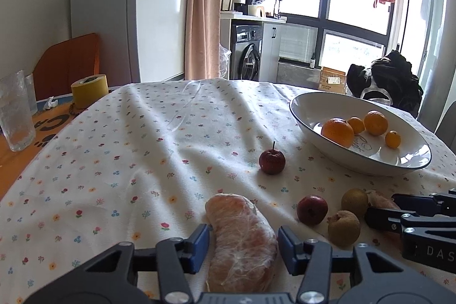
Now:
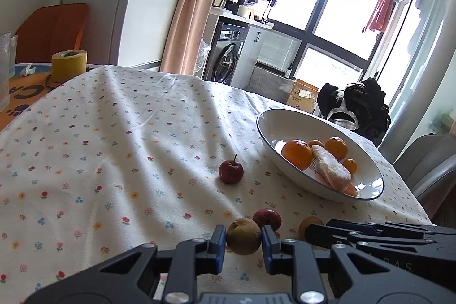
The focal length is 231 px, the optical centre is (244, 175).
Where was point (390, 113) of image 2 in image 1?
[420, 83]
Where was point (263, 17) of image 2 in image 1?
[275, 12]
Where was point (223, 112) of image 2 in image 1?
[255, 106]
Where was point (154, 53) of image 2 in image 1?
[175, 66]
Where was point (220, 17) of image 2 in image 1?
[232, 20]
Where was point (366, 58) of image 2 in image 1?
[384, 32]
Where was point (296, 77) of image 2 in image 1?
[321, 65]
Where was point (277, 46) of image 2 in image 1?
[296, 38]
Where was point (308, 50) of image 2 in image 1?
[327, 36]
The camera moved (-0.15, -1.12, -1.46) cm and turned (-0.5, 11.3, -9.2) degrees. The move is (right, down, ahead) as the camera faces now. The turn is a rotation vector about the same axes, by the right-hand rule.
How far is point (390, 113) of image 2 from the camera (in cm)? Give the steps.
Match in image 1: (420, 83)
Lens distortion: too large to triangulate
Depth by eye ≈ 132.5 cm
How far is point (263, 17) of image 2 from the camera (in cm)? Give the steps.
Match in image 1: (275, 12)
Lens distortion: too large to triangulate
Depth by eye ≈ 220.3 cm
